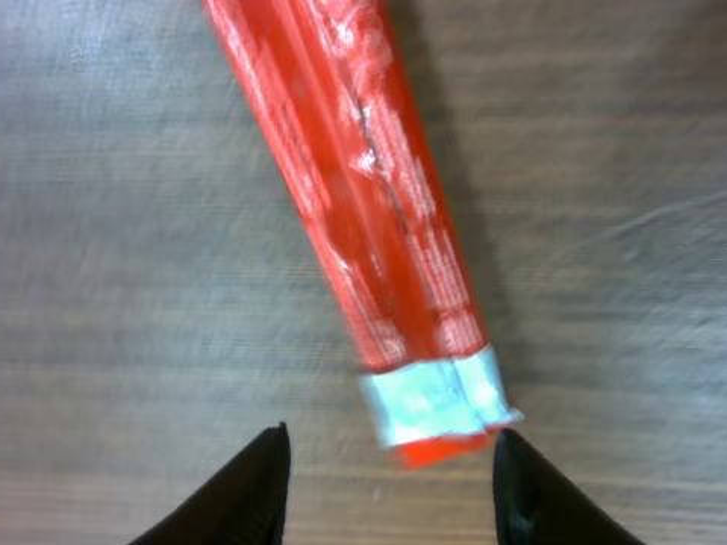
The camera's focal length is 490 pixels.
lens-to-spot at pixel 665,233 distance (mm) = 97
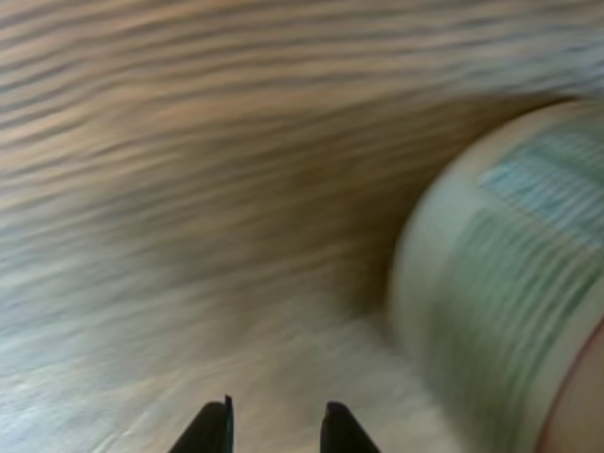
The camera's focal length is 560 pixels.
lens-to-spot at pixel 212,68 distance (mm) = 88
